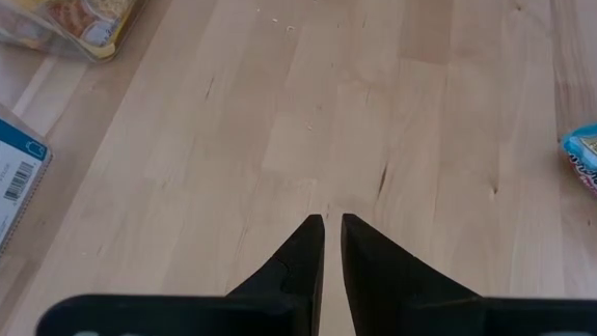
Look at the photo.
Where along the depth axis is pixel [212, 184], counting from the camera?
Options: 125 mm | 26 mm | 271 mm | 57 mm
Answer:
271 mm
Where along the depth axis is the bench @ [432, 113], counting from the camera?
Options: 164 mm | 52 mm | 93 mm | 291 mm
Answer:
291 mm
Where along the depth axis is pixel [573, 223], counting from the camera?
Options: 436 mm | 255 mm | 149 mm
Answer:
255 mm
Where along the depth axis is pixel [224, 11], counting from the camera?
Options: 338 mm | 184 mm
Answer:
338 mm
Where along the depth axis is pixel [191, 305], counting from the camera?
Options: 35 mm | 73 mm
Answer:
35 mm
Where along the depth axis is pixel [189, 204], counting from the camera?
Options: 264 mm | 507 mm
Answer:
264 mm
is pixel [276, 231] behind pixel [238, 98] depth-wise
Options: No | Yes
Answer:
No
